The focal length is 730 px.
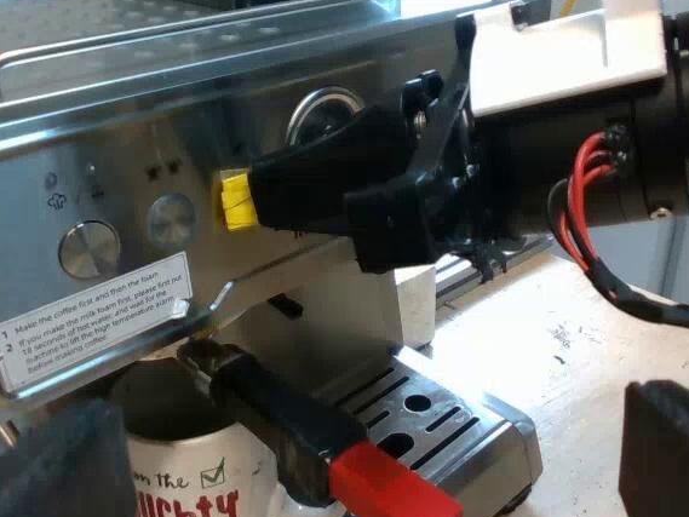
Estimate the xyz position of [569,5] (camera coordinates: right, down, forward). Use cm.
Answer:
(37.7, -42.3, 124.6)

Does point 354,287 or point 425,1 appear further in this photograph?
point 354,287

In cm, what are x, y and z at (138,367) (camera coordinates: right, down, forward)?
(-10.9, 5.8, 39.0)

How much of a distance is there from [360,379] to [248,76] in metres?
0.303

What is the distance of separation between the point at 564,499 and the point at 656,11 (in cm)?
35.9

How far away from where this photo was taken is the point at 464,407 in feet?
1.610

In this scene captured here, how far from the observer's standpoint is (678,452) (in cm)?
9.8

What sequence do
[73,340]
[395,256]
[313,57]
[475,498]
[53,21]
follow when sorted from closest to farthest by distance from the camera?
[395,256], [73,340], [313,57], [53,21], [475,498]

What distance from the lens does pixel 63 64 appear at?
0.226m

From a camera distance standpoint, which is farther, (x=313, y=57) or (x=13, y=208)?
(x=313, y=57)

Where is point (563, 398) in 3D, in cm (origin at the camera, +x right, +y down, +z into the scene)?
(17.7, 11.3, 58.8)

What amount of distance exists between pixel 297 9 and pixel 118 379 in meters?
0.211

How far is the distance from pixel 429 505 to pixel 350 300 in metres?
0.260

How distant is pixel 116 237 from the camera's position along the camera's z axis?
9.43 inches

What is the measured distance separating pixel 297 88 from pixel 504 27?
0.077 metres

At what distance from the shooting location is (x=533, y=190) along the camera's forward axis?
0.254m

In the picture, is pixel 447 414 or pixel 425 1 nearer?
pixel 425 1

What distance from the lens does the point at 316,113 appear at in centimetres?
28.4

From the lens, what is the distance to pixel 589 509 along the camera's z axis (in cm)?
48.4

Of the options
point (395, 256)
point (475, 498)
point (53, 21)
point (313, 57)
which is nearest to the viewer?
point (395, 256)

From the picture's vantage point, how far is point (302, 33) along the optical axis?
0.279 metres

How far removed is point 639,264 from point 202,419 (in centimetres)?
118.8

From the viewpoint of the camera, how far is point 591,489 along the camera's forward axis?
1.640 ft
